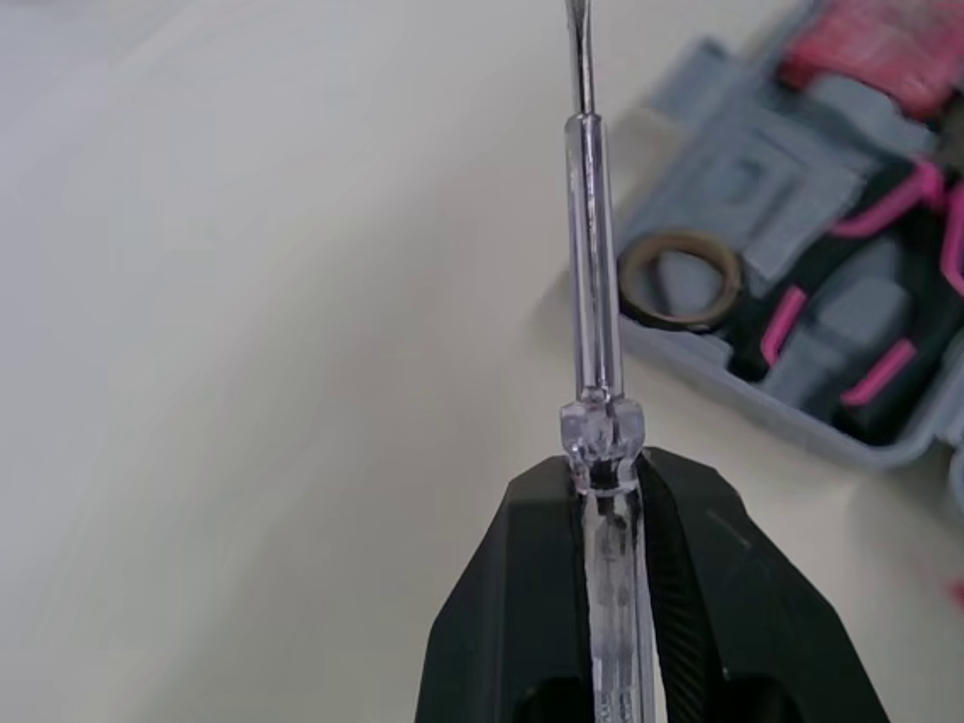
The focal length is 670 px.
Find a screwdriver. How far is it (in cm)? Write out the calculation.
Position in the image: (600, 422)
Edges: (563, 408), (639, 404)
Size in the image = sqrt((639 - 563)^2 + (408 - 404)^2) = 76 px
True size: about 1.1 cm
Distance = focal length * true size / size in the image = 670 * 1.1 / 76 = 9.7 cm
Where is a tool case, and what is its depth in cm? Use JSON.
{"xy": [736, 156], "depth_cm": 24.9}
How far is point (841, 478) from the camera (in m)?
0.201
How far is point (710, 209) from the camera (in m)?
0.239
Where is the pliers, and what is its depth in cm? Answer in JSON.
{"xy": [951, 204], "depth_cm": 21.2}
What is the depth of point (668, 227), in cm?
23.8
